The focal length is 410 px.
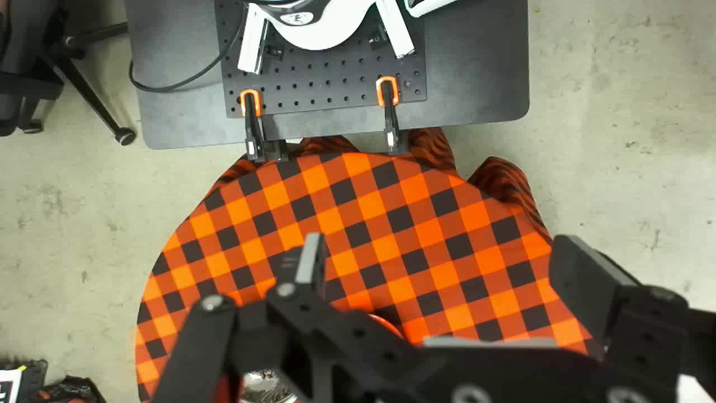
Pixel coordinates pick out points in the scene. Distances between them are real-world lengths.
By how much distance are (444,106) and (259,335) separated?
0.532 m

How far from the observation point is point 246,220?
2.514ft

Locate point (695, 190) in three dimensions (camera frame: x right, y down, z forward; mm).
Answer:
(1047, -35, 1276)

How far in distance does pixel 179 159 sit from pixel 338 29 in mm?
1179

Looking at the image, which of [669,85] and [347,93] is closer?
[347,93]

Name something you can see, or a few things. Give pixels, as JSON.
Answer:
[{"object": "red bowl", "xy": [387, 323]}]

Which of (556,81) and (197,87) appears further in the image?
(556,81)

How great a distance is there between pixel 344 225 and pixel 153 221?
116.7 cm

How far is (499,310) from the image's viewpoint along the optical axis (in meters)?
0.711

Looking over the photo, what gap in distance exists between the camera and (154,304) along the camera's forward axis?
83.3 centimetres

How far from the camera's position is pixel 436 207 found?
0.703 m

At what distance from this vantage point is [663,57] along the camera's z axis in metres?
1.232

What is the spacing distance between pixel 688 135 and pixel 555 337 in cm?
97.4

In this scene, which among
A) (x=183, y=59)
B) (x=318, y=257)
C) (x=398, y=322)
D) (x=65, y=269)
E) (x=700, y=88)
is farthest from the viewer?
(x=65, y=269)

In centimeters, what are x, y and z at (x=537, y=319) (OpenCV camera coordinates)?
(30.7, 20.1, 70.1)

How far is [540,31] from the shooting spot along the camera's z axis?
4.186ft

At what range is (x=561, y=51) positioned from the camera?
4.182 ft

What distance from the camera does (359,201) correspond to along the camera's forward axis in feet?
2.375
